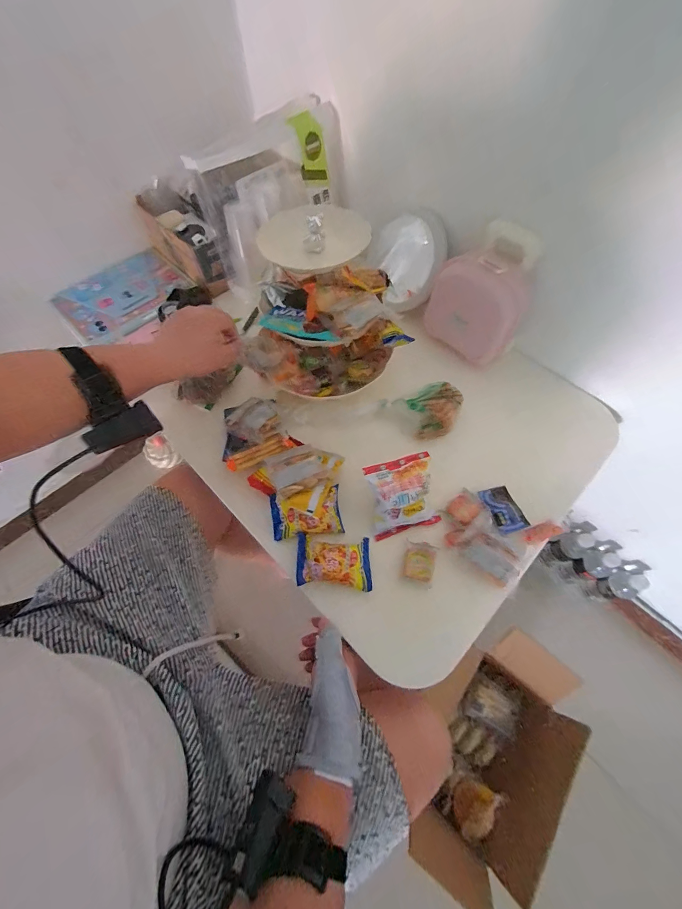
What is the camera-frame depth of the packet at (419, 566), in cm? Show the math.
Edge pixels: (422, 542), (422, 584)
Physical size across the line of sight ≈ 5.9 cm
Size in pixels = 584 - 542 = 42 px
Focal length ≈ 350 px
Depth = focal length × physical size / size in pixels = 350 × 5.9 / 42 = 49.2 cm
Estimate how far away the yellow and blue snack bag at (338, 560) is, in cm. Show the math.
Edge pixels: (296, 563), (370, 563)
Physical size across the line of sight ≈ 10.4 cm
Size in pixels = 370 - 296 = 74 px
Depth = focal length × physical size / size in pixels = 350 × 10.4 / 74 = 49.2 cm
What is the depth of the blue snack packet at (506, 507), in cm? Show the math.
Edge pixels: (489, 488), (517, 532)
Physical size across the line of sight ≈ 7.7 cm
Size in pixels = √((517 - 489)² + (532 - 488)²) = 52 px
Depth = focal length × physical size / size in pixels = 350 × 7.7 / 52 = 51.8 cm
